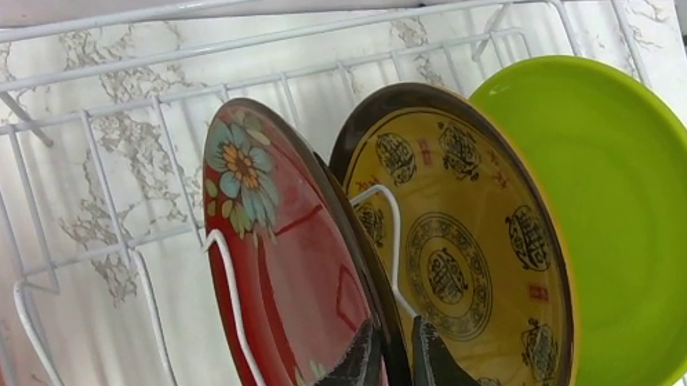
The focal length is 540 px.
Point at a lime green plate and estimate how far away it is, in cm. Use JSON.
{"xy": [622, 174], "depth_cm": 20.4}
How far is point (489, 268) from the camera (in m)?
0.198
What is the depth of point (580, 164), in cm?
21.7
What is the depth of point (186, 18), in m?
0.275
